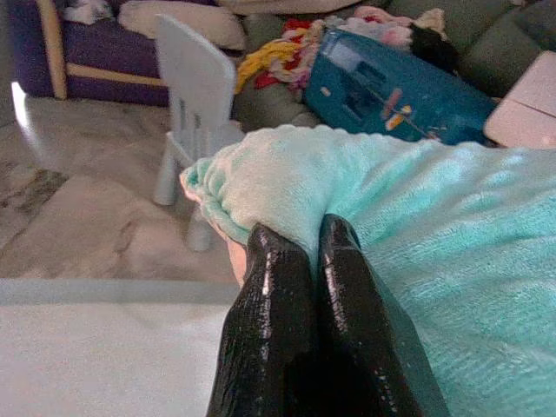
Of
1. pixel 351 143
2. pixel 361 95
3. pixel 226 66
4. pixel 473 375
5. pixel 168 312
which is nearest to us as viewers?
pixel 473 375

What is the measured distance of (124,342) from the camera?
0.898ft

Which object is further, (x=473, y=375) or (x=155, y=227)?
(x=155, y=227)

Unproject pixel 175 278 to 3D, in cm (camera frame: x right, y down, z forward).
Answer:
(-31.6, 20.6, 104.2)

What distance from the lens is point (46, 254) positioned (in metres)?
0.983

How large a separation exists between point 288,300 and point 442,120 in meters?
0.797

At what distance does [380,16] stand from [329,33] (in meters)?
0.431

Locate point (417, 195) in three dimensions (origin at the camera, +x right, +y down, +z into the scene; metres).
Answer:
(0.049, -0.005, 0.128)

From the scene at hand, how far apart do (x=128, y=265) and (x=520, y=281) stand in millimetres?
1081

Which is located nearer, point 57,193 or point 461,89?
point 461,89

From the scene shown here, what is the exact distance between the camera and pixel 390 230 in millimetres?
119

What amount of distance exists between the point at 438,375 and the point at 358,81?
3.231 feet

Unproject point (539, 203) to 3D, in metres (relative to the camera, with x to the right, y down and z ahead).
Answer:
(0.087, -0.002, 0.119)

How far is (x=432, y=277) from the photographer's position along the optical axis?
0.307 ft

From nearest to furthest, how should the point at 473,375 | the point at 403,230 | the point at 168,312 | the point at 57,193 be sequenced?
1. the point at 473,375
2. the point at 403,230
3. the point at 168,312
4. the point at 57,193

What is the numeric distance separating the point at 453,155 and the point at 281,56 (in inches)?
51.76

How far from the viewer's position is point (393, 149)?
0.155m

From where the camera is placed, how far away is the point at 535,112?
2.267 feet

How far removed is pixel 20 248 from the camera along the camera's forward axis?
38.28 inches

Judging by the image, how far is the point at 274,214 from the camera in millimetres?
90

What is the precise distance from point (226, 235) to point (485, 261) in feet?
0.252

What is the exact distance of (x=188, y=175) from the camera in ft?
0.499

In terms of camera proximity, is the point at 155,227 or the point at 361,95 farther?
the point at 155,227
